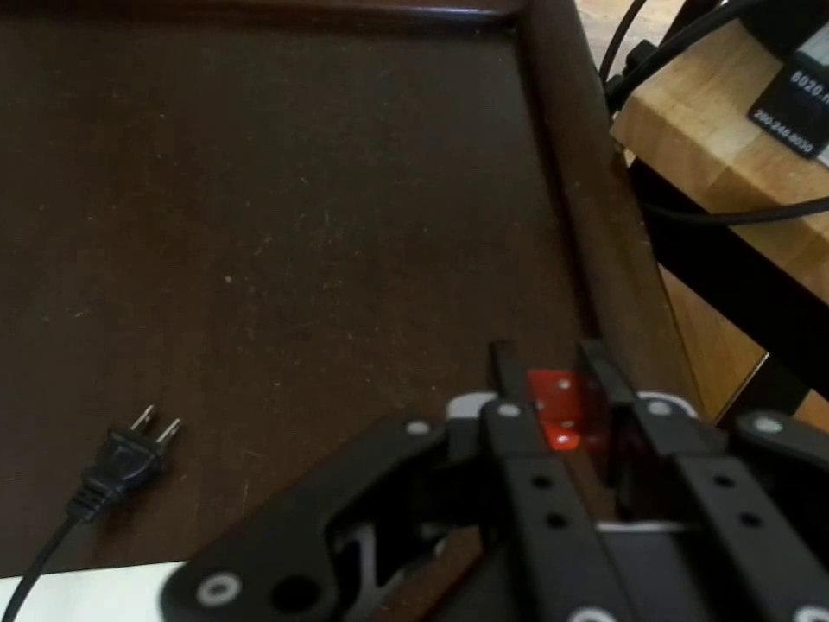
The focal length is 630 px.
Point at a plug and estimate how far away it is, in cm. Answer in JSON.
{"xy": [129, 463], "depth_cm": 25.2}
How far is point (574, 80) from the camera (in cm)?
37.9
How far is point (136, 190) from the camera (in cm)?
32.5
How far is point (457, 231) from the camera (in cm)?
34.4
